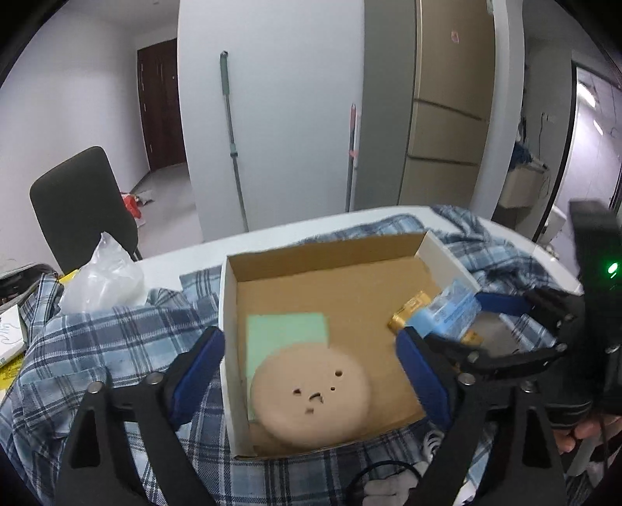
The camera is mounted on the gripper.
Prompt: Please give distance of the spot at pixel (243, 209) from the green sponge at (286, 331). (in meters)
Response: Somewhere around 1.207 meters.

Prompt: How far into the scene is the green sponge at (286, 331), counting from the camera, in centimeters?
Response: The camera is 20.0 centimeters from the green sponge at (286, 331).

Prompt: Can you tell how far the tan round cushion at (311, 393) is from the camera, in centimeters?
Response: Somewhere near 15.0 centimeters.

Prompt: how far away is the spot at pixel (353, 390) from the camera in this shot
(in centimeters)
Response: Somewhere near 15.3 centimeters.

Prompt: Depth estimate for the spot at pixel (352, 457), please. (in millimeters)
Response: Roughly 128 millimeters.

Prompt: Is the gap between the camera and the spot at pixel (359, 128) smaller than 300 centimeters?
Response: yes

